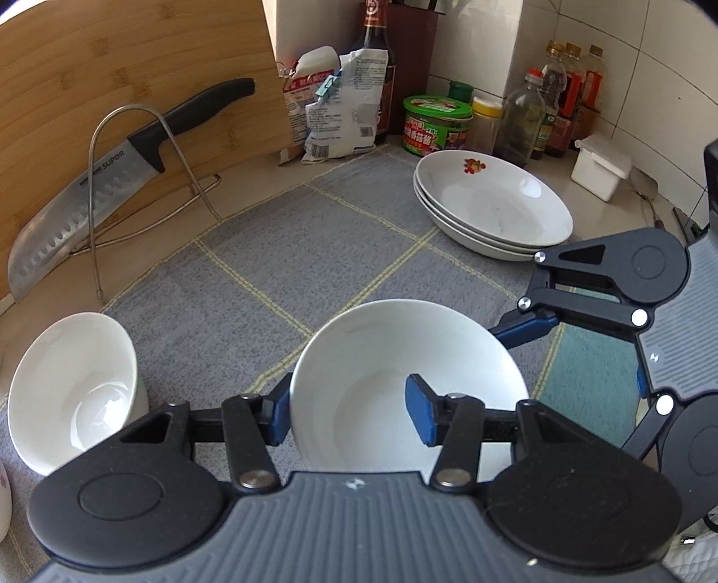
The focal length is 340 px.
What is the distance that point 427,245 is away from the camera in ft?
1.029

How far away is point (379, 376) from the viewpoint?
0.166 metres

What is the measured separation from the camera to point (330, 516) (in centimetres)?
4.6

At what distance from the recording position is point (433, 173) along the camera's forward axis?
1.156 ft

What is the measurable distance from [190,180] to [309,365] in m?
0.237

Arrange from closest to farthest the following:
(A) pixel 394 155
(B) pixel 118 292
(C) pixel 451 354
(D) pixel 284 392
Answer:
(D) pixel 284 392 → (C) pixel 451 354 → (B) pixel 118 292 → (A) pixel 394 155

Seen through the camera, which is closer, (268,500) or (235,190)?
(268,500)

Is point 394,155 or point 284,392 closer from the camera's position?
point 284,392

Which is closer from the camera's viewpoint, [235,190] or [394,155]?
[235,190]

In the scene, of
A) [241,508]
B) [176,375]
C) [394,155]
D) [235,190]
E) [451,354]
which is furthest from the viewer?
[394,155]

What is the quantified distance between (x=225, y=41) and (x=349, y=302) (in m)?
0.290

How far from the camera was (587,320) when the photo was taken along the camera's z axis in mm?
123

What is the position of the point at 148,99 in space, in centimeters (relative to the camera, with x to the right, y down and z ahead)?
(-18.5, -17.9, 21.4)

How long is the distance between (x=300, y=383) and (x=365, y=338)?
4.3 cm

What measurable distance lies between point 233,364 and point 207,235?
15.1cm

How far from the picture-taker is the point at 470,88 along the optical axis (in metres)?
0.433

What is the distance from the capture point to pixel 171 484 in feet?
0.164

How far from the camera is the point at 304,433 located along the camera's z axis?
0.122 metres

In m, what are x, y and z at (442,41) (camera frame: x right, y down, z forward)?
(0.147, -0.443, 0.430)

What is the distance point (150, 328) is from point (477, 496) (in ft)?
0.827

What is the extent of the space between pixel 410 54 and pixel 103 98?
427mm

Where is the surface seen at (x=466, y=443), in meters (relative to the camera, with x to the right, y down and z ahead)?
(0.026, 0.034, 0.071)

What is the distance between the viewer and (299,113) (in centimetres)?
38.6
